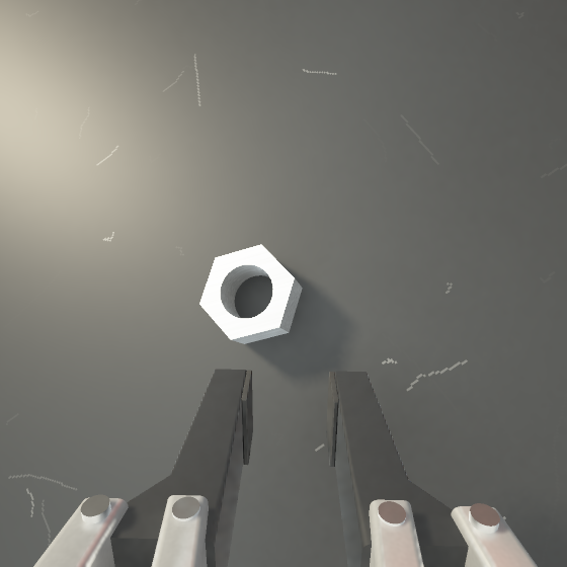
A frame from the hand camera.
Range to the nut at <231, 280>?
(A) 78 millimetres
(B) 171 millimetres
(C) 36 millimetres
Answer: (B) 171 millimetres
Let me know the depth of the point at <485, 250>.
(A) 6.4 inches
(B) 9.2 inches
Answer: (A) 6.4 inches
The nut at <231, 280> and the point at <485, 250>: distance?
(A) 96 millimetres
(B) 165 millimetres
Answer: (A) 96 millimetres
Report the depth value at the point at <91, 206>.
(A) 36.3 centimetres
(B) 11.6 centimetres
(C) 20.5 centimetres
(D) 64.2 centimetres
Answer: (C) 20.5 centimetres
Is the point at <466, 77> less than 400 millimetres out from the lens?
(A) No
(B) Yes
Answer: (B) Yes
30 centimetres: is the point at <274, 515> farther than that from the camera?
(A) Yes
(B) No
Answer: (B) No
